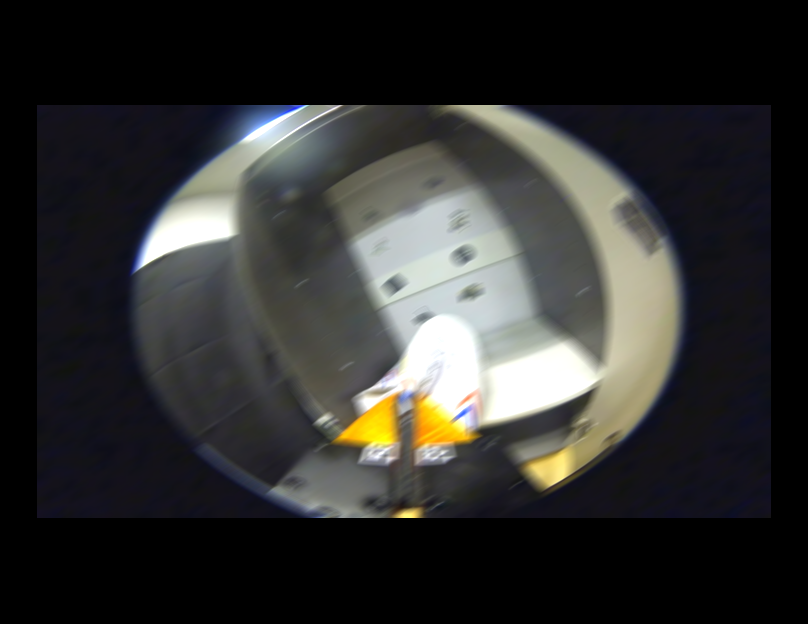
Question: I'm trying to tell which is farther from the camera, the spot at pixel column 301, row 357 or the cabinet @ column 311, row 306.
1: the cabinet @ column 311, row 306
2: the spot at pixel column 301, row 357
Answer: 1

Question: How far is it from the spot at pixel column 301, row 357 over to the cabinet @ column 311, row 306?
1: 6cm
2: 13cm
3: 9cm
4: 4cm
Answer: 3

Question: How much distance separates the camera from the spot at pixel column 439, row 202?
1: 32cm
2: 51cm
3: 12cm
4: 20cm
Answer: 1

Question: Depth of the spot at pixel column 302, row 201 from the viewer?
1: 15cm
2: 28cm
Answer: 2

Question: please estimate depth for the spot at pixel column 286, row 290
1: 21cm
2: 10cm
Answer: 1

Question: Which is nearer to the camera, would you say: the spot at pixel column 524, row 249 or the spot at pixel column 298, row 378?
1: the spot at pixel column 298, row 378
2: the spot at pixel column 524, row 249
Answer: 1

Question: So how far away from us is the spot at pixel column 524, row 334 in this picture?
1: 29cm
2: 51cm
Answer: 1

